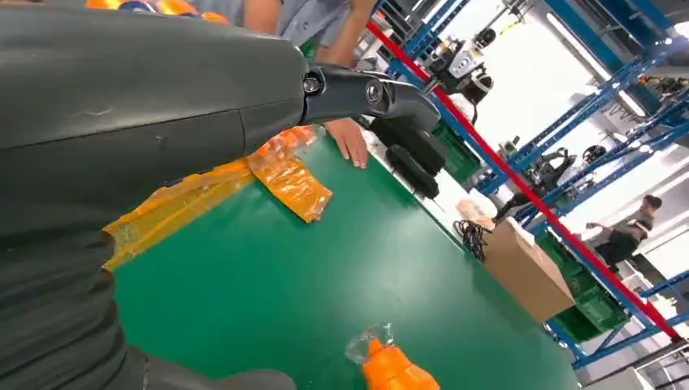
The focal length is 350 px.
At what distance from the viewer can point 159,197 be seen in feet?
1.221

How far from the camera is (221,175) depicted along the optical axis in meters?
0.458

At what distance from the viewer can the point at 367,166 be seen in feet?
2.871
